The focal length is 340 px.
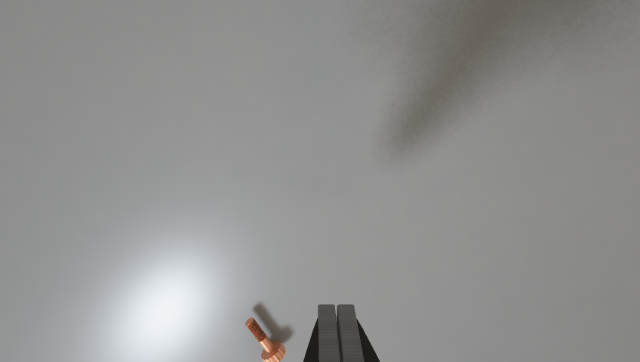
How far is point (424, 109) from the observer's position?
0.180 meters

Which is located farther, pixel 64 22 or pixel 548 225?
pixel 548 225

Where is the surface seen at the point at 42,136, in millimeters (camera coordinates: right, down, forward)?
(-144, -23, 178)

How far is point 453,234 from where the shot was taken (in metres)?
0.201

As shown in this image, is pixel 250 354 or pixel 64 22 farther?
pixel 250 354

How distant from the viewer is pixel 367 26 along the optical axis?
0.168m

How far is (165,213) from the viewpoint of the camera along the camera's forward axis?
192mm

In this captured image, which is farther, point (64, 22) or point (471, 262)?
point (471, 262)

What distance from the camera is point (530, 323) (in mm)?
220

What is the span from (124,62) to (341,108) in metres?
0.110

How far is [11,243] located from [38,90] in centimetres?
9.0

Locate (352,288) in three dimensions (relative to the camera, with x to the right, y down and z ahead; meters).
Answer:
(0.020, 0.065, 0.209)

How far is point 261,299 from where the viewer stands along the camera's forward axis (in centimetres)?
20.9

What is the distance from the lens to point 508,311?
0.713 feet

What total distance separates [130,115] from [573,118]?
23.4cm

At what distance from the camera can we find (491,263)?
207 millimetres

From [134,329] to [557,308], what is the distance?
0.871 ft
